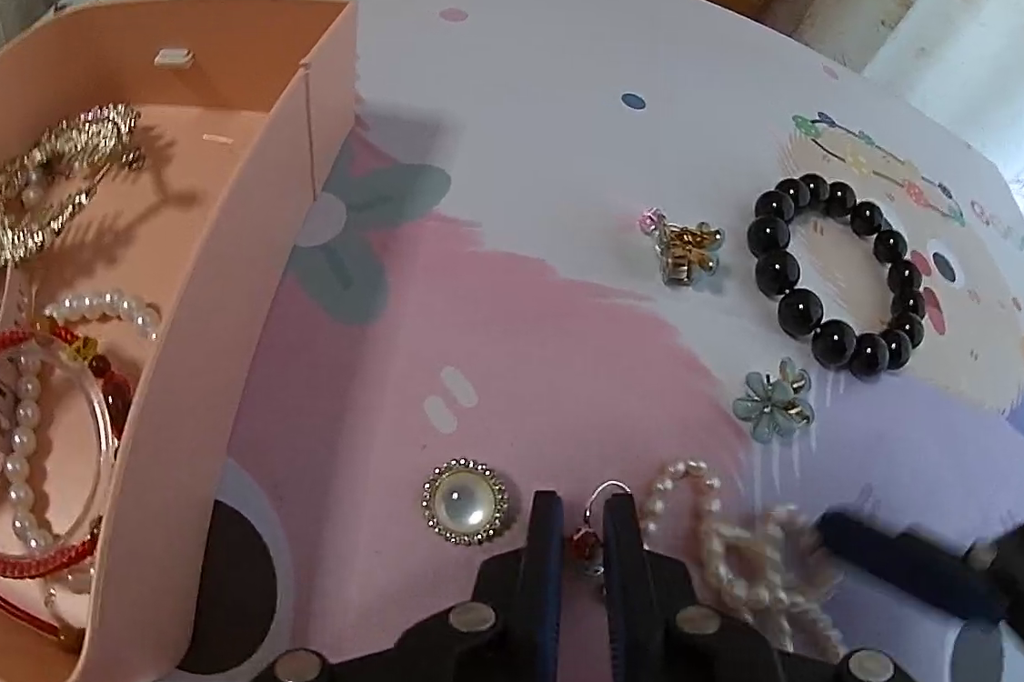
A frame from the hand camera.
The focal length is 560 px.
[request] If you ran np.fliplr on the photo, which side would the small gold clip seen at (x=686, y=252) appear on, right or left? Return JSON.
[reply] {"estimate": "left"}
[request] After mirroring the image left-to-right, is the small blue flower clip seen at (x=774, y=404) on the right or left side? Return JSON.
[reply] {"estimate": "left"}
[request] Would a leftward swipe starting at the small gold clip seen at (x=686, y=252), as seen by the camera, head toward the round pearl brooch? Return JSON.
[reply] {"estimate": "yes"}
[request] Looking from the camera, where would a wedge on the round pearl brooch stop it from drifting sideways into the small blue flower clip seen at (x=774, y=404), left or right? Return JSON.
[reply] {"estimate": "right"}
[request] If only the right half of the picture were kept, would the part of the pink box seen at (x=231, y=338) be cropped out? Return JSON.
[reply] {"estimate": "yes"}
